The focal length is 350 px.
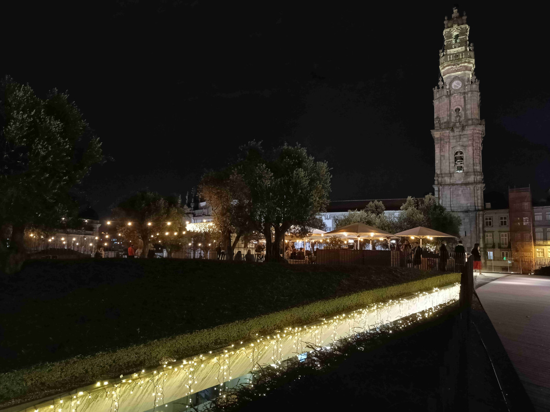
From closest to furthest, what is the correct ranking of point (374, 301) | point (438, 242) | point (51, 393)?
1. point (51, 393)
2. point (374, 301)
3. point (438, 242)

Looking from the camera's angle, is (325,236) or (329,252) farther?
(325,236)

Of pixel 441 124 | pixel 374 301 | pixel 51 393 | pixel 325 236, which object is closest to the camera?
pixel 51 393

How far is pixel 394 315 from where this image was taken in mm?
13703

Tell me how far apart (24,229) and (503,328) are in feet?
57.8

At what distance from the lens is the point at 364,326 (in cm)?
1206

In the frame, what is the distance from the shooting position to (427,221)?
56531 millimetres

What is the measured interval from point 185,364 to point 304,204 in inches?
702

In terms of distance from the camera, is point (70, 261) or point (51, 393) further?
point (70, 261)

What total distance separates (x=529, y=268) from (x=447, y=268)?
82.1ft

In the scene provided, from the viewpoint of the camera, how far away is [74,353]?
6.48 metres

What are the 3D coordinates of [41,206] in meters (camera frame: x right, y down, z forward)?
(-8.86, 0.03, 13.30)

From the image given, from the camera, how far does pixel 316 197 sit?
27281 mm

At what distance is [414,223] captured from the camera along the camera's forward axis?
180 feet

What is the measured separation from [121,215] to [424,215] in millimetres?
46498

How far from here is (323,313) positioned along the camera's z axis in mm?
10844

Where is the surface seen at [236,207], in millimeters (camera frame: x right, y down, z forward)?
(-3065, 91, 27812)

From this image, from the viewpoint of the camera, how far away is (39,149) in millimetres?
13469

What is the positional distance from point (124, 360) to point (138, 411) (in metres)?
0.91

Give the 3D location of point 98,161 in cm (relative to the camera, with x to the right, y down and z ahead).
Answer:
(-810, -203, 1611)

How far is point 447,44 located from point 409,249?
198 feet

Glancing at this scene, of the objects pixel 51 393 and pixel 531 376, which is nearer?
pixel 51 393

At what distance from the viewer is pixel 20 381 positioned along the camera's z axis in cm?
535
